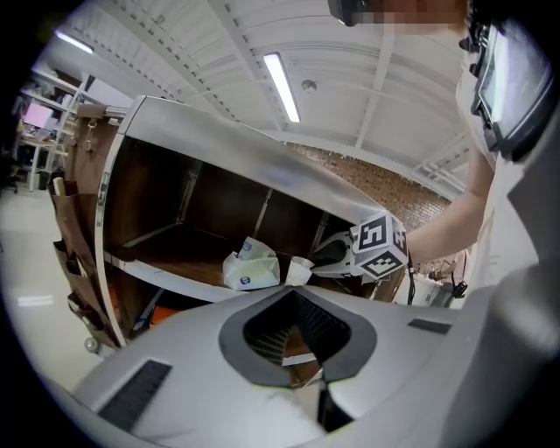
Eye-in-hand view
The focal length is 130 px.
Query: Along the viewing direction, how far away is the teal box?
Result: not found
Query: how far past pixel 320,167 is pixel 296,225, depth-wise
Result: 45.6 cm
